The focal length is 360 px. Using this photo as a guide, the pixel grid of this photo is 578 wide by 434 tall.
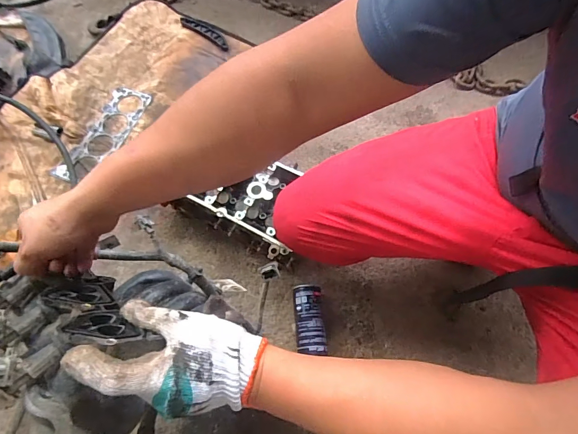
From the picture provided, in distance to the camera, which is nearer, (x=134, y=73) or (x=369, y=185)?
(x=369, y=185)

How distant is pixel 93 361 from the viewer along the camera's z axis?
0.27m

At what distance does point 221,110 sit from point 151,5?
3.897ft

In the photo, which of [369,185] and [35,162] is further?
[35,162]

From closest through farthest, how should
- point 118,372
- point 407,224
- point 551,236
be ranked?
point 118,372, point 551,236, point 407,224

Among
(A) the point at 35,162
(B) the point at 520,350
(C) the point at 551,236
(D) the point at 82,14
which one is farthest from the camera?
(D) the point at 82,14

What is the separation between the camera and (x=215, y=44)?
1.13 m

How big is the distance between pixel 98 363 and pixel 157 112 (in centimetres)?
89.1

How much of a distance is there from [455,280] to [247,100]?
66.6cm

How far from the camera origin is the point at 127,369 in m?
0.27

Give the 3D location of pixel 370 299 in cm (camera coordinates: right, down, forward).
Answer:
(17.5, 17.7, 77.0)

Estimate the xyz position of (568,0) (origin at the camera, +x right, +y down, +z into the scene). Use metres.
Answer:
(0.149, -0.116, 0.194)

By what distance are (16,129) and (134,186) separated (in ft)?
3.15

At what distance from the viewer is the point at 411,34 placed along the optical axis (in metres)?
0.22

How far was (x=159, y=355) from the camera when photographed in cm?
29.9

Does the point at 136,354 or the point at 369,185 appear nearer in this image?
the point at 136,354

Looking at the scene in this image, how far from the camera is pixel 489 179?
472 millimetres

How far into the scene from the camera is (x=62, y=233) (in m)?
0.34

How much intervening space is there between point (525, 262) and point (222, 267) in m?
0.59

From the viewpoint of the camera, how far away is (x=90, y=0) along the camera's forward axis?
51.24 inches

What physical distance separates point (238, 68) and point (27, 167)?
93.8 cm

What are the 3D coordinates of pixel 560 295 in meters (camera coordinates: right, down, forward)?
(0.282, 0.081, 0.374)

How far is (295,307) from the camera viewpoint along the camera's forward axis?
0.71 m
